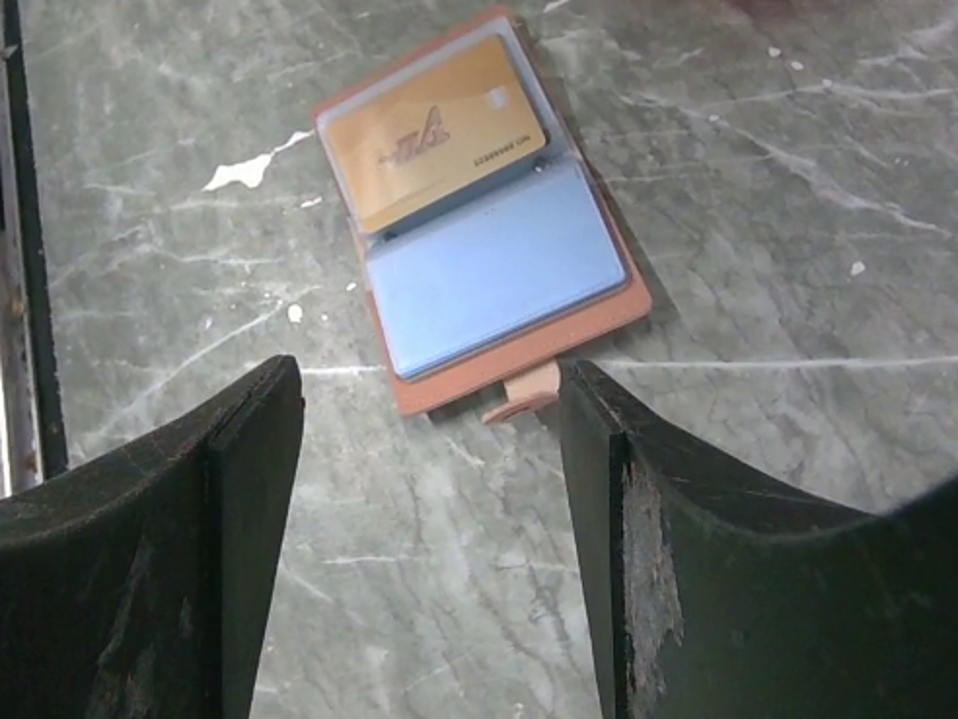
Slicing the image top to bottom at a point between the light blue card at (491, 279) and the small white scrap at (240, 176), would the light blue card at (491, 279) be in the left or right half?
right
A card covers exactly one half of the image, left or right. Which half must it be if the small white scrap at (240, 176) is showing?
right
